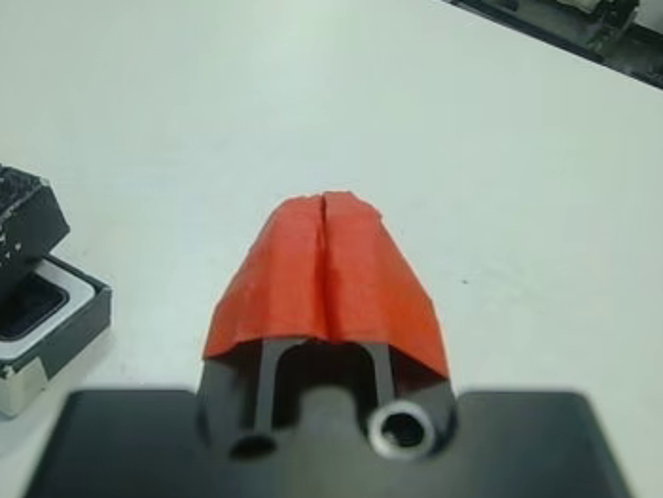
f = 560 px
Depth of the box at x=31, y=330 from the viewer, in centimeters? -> 18.5
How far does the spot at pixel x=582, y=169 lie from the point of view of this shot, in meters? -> 0.407
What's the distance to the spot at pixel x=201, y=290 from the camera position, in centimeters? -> 24.4
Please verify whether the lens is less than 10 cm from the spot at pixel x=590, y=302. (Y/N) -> N
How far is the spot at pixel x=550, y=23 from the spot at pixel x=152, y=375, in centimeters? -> 336.7
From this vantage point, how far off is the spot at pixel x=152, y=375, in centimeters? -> 20.9
